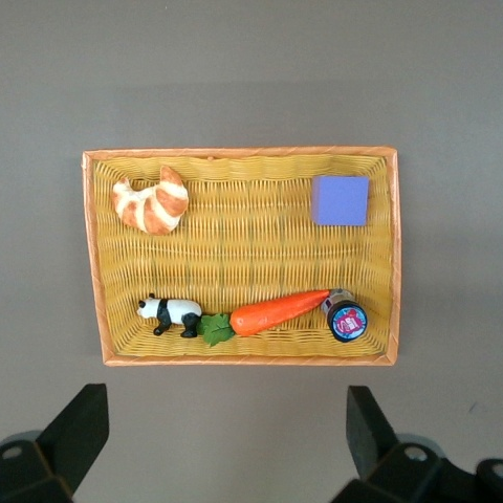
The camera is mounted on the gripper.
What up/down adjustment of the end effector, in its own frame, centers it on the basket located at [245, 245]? up 0.040 m
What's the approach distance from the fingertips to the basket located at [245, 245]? 0.418 m
